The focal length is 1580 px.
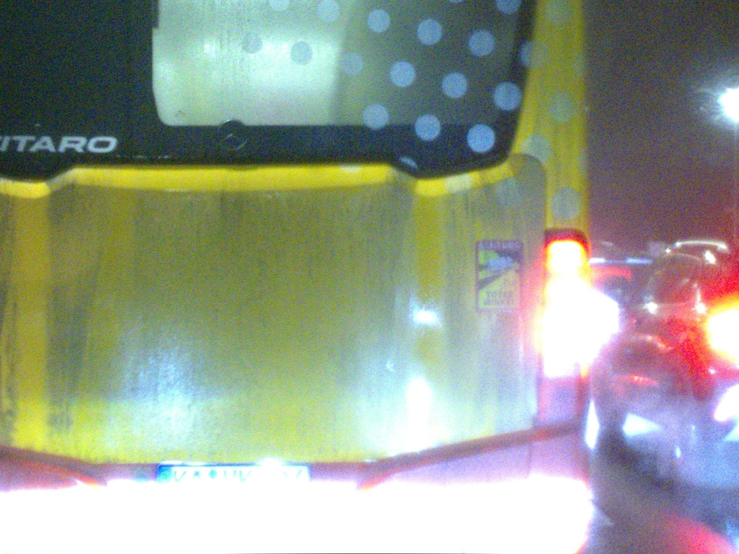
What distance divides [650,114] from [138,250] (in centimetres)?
180

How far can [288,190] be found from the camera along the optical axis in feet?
17.6

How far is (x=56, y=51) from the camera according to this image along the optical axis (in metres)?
5.34

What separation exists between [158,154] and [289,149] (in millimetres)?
443

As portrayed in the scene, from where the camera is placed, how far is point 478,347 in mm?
5396

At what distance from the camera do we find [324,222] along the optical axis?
5.36 metres

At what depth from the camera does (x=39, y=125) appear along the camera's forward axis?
210 inches

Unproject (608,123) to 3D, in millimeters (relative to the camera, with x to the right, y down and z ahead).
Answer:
(806, -512, 5331)

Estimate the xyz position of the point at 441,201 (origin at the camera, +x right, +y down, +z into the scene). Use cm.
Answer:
(25, -26, 537)

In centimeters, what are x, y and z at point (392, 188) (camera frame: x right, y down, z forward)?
(8, -30, 535)

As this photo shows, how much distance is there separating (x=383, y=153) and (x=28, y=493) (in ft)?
5.44

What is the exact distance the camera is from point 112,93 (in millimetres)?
5318

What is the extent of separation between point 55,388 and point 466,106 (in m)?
1.68

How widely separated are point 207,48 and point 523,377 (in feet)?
5.08

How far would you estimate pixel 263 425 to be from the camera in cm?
536

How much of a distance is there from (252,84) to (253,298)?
72 centimetres

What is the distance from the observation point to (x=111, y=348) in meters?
5.33

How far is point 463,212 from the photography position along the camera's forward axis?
5367 mm
